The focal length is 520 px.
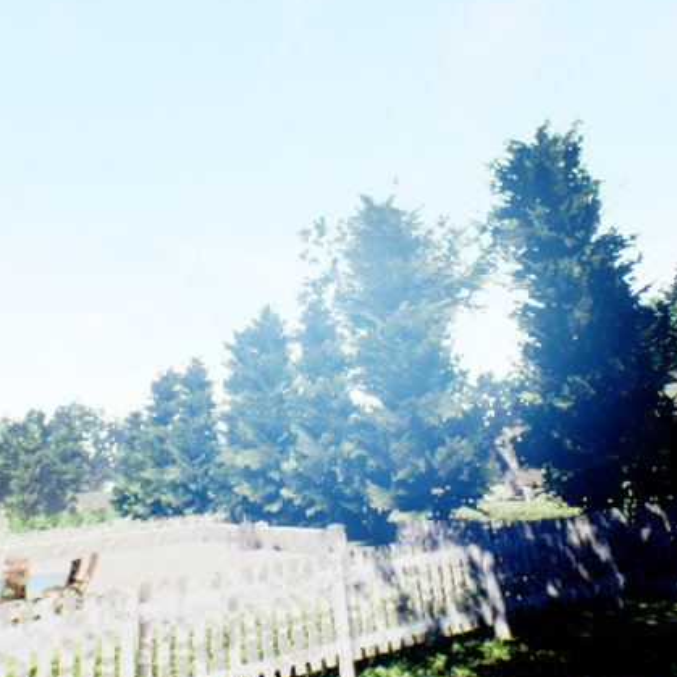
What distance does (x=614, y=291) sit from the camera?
14212 millimetres

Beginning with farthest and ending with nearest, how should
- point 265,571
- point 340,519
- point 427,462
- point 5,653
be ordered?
point 340,519 > point 427,462 > point 265,571 > point 5,653

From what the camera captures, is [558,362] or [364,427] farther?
[364,427]

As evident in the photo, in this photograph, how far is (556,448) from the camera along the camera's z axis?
1462 centimetres

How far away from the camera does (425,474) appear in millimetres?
19381

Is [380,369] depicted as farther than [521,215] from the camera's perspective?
Yes

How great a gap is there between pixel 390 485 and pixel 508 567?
10.6 m

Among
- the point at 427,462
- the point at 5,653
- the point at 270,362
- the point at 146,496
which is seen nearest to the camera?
the point at 5,653

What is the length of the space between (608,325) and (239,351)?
75.9 feet

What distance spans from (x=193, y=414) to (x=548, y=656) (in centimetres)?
3360

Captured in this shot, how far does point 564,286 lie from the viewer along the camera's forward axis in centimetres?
1453

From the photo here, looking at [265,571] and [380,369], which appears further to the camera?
[380,369]

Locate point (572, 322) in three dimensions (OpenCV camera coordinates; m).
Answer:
(6.12, -0.50, 14.51)

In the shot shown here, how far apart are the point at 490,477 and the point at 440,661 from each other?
1179 centimetres

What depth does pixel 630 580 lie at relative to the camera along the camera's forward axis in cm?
1008

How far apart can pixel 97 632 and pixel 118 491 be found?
166ft

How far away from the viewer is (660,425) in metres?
13.3

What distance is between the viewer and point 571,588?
9228 millimetres

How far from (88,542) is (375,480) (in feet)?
56.0

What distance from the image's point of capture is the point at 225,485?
1250 inches

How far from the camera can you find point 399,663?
732cm

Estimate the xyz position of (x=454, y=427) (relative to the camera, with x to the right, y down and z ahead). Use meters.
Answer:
(3.86, 2.95, 18.60)

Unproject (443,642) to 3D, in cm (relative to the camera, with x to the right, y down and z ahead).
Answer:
(142, 424, 798)
